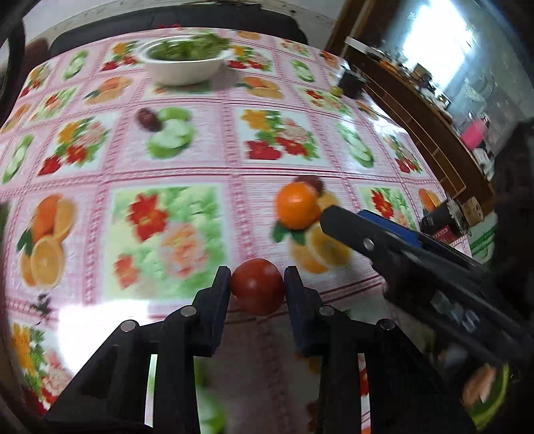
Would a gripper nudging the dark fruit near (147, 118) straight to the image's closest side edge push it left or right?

Left.

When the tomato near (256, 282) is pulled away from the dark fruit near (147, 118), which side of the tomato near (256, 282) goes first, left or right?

Right.

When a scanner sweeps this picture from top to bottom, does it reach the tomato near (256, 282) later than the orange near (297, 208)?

Yes.

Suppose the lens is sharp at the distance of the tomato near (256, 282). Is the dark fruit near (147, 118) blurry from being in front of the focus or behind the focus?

Behind the focus.

